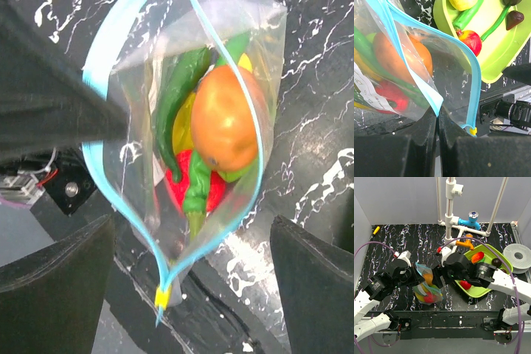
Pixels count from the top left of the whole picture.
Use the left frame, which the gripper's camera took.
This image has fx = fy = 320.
the small yellow slider located at [161, 297] L/R of the gripper: Left
the food located at [223, 121] L/R of the gripper: Right
approach-axis distance from fingertips to the food located at [223, 121]: 0.092 m
